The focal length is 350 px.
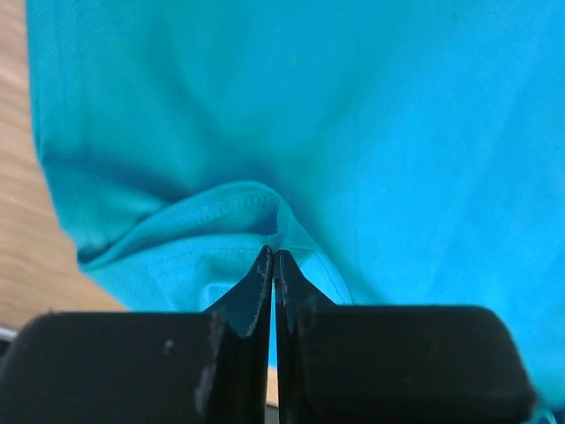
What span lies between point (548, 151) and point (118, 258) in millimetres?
233

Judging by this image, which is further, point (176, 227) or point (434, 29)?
point (176, 227)

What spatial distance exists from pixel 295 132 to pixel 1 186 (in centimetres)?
15.0

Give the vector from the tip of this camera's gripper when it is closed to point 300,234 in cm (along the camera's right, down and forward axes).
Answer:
(1.3, -0.7, 3.8)

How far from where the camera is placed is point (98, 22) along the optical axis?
0.449 feet

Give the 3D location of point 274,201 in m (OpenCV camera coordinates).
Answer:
(-0.004, -0.006, 0.179)

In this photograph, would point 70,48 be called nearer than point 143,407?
No

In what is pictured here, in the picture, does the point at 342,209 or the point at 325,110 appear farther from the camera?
the point at 342,209

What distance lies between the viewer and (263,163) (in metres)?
0.173

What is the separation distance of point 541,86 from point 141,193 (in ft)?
0.648

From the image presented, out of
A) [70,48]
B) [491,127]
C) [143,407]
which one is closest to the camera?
[143,407]

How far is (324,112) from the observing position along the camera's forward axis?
161 millimetres

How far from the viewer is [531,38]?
0.149 metres

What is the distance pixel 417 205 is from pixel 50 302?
0.229 meters

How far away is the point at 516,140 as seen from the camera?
0.173 meters

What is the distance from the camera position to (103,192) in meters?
0.169

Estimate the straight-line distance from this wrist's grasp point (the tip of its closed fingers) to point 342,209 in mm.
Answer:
57

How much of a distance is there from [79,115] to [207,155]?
5.9 cm

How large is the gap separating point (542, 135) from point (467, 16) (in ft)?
0.244

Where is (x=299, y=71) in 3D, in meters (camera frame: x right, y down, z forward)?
(0.007, -0.062, 0.151)

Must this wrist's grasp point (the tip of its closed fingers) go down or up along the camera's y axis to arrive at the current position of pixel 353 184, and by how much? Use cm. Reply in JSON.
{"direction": "up", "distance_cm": 3.4}

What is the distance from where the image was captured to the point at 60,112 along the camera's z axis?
0.501 ft

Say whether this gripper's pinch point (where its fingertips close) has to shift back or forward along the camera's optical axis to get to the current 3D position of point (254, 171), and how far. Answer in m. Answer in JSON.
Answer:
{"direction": "forward", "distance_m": 0.025}

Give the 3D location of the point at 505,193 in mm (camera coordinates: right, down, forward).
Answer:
(122, -11, 189)

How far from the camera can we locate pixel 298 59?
0.149 meters

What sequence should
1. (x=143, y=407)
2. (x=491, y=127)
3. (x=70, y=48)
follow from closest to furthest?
(x=143, y=407)
(x=70, y=48)
(x=491, y=127)

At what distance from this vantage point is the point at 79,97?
151 mm
